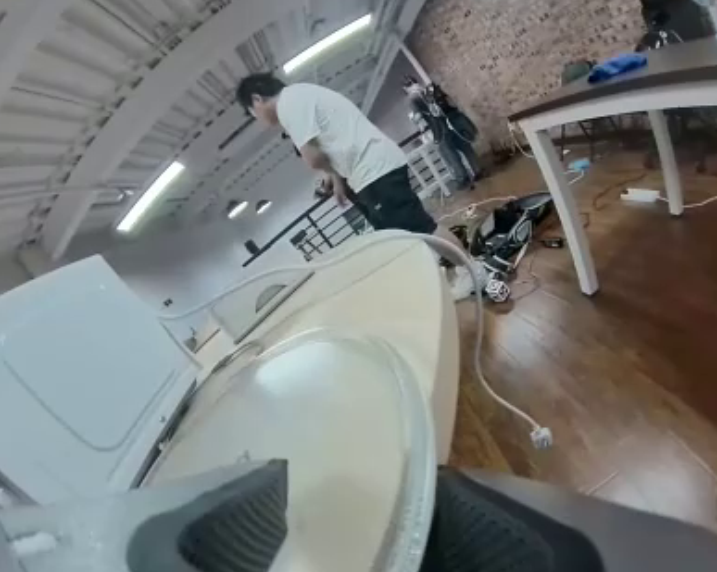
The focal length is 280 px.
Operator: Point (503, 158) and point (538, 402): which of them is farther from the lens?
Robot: Point (503, 158)
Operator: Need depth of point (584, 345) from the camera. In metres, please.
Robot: 0.765 m
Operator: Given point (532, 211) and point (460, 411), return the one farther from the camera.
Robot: Point (532, 211)
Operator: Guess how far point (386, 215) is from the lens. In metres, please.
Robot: 1.278 m
